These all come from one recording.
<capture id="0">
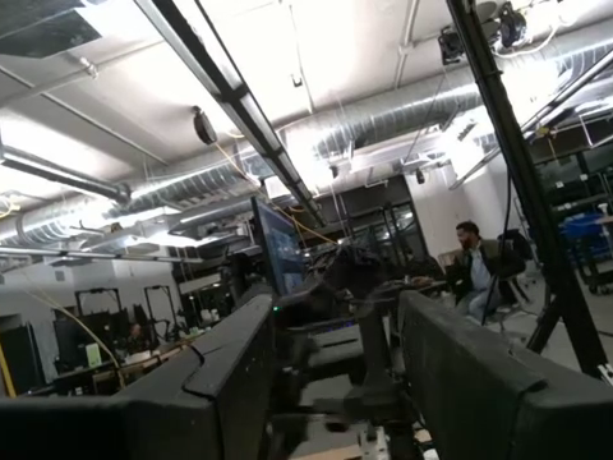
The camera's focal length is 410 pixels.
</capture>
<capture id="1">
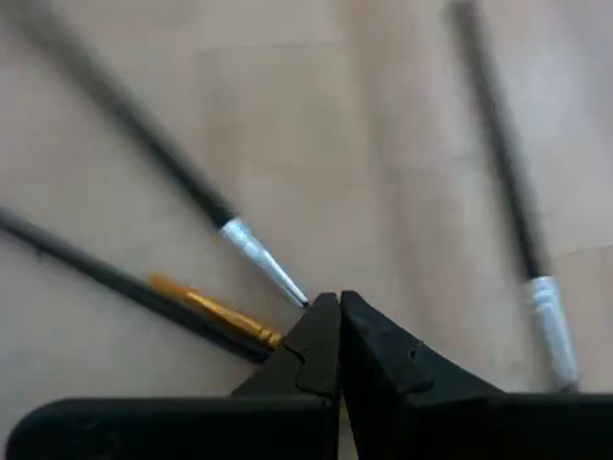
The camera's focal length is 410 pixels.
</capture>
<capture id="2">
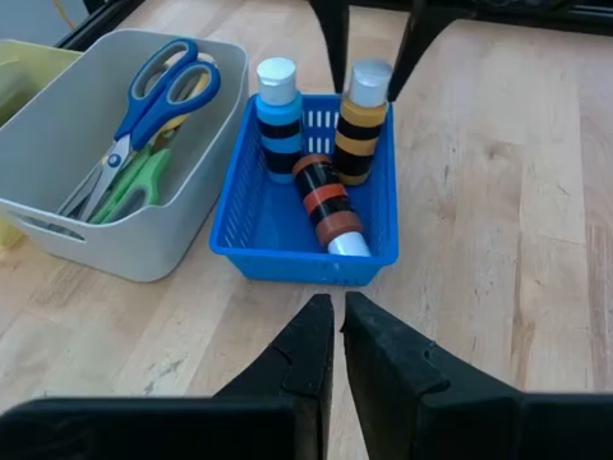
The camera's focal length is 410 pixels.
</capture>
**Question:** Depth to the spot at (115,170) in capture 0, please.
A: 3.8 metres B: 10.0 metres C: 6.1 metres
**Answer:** A: 3.8 metres

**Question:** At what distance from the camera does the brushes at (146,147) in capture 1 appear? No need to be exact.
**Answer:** 0.1 metres

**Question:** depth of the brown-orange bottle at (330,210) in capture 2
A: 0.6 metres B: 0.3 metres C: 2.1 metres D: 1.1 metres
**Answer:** B: 0.3 metres

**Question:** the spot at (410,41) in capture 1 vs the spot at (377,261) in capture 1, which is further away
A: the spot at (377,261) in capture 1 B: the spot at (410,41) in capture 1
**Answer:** B: the spot at (410,41) in capture 1

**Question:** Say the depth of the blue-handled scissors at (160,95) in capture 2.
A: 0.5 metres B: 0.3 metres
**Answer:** B: 0.3 metres

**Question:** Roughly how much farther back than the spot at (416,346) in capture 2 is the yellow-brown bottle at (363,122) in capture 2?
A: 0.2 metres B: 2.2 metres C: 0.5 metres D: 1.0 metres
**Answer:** A: 0.2 metres

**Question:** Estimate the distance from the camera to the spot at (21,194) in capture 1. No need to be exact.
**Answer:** 0.1 metres

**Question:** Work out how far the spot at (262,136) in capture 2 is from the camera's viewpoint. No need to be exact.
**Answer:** 0.3 metres

